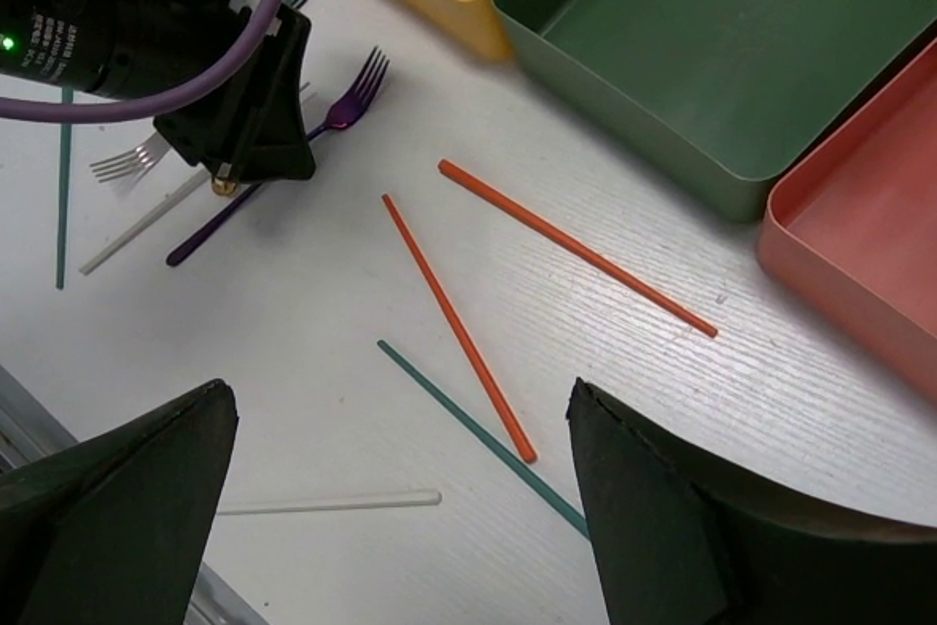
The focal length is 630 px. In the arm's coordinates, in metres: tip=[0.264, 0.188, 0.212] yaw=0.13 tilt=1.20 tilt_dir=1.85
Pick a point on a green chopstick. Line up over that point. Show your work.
Green chopstick: at (528, 476)
Where the gripper would land: (553, 457)
Offset right in the image ≈ -0.013 m
Offset up in the image ≈ -0.009 m
Image right, in the arm's axes = (cos(yaw), sin(yaw)) = (cos(0.13), sin(0.13)) = (0.992, 0.130)
Image up, in the arm's axes = (-sin(yaw), cos(yaw)) = (-0.130, 0.992)
Move = offset right × image right + offset up × image up = -0.013 × (0.992, 0.130) + (-0.009) × (-0.130, 0.992) = (-0.012, -0.011) m
Goal = tip + move = (0.264, 0.188) + (-0.012, -0.011) = (0.252, 0.177) m
Length of the move = √((-0.012)² + (-0.011)²) = 0.016 m
Lined up already (within 0.02 m)? 0.016 < 0.02, so yes
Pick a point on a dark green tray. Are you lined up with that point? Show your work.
Dark green tray: at (719, 53)
Where the gripper would land: (553, 457)
Offset right in the image ≈ 0.104 m
Offset up in the image ≈ 0.215 m
Image right, in the arm's axes = (cos(yaw), sin(yaw)) = (cos(0.13), sin(0.13)) = (0.992, 0.130)
Image up, in the arm's axes = (-sin(yaw), cos(yaw)) = (-0.130, 0.992)
Move = offset right × image right + offset up × image up = 0.104 × (0.992, 0.130) + 0.215 × (-0.130, 0.992) = (0.075, 0.227) m
Goal = tip + move = (0.264, 0.188) + (0.075, 0.227) = (0.339, 0.415) m
Length of the move = √(0.075² + 0.227²) = 0.239 m
Lined up (within 0.02 m)? 0.239 ≥ 0.02, so no
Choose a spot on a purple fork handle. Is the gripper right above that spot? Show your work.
Purple fork handle: at (199, 237)
Where the gripper would land: (553, 457)
Offset right in the image ≈ -0.245 m
Offset up in the image ≈ 0.160 m
Image right, in the arm's axes = (cos(yaw), sin(yaw)) = (cos(0.13), sin(0.13)) = (0.992, 0.130)
Image up, in the arm's axes = (-sin(yaw), cos(yaw)) = (-0.130, 0.992)
Move = offset right × image right + offset up × image up = -0.245 × (0.992, 0.130) + 0.160 × (-0.130, 0.992) = (-0.264, 0.127) m
Goal = tip + move = (0.264, 0.188) + (-0.264, 0.127) = (0.000, 0.315) m
Length of the move = √((-0.264)² + 0.127²) = 0.293 m
Lined up (within 0.02 m)? 0.293 ≥ 0.02, so no
